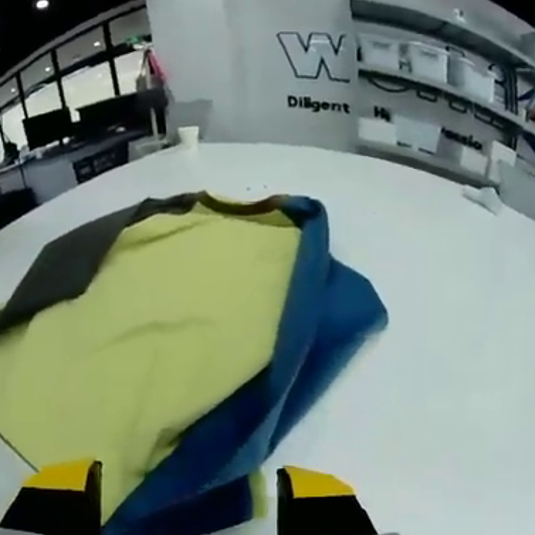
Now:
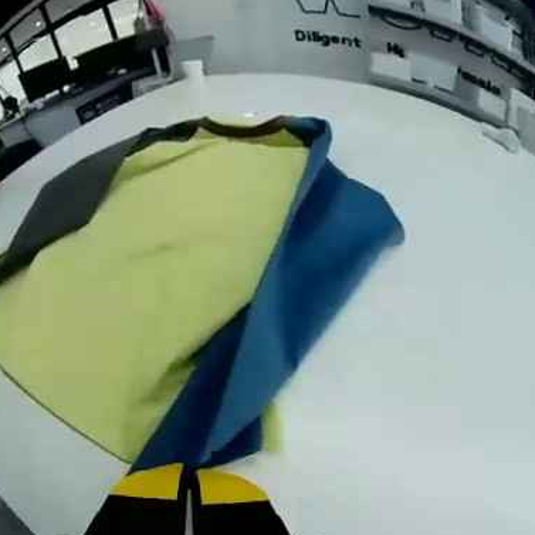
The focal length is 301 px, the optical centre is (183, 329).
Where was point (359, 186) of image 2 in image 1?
[346, 270]
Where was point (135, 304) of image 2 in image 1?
[130, 381]
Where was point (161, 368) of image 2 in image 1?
[148, 443]
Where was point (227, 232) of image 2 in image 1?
[220, 313]
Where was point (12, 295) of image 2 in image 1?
[5, 356]
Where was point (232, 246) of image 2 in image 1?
[224, 328]
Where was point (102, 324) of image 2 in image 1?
[97, 398]
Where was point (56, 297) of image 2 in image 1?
[50, 365]
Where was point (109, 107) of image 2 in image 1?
[106, 166]
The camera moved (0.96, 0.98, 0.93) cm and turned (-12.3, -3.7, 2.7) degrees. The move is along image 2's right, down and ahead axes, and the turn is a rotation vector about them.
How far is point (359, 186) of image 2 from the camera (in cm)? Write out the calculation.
In image 1: (346, 270)
Lens distortion: too large to triangulate
Estimated depth ≈ 20.5 cm
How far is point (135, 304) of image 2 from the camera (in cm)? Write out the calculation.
In image 1: (130, 381)
Lens distortion: small
With the camera's turn undone = (130, 381) rotated by (12.3, 3.7, -2.7) degrees = (151, 318)
Parallax in x = 151 − 135 = 16 px
Pixels from centre = 151 − 183 = -32 px
Depth = (focal length × move right − pixels from centre × move ahead) ÷ parallax = (301 × 0.96 − (-32) × 0.93) ÷ 16 = (288.96 − (-29.76)) ÷ 16 = 318.72 ÷ 16 = 19.9 cm
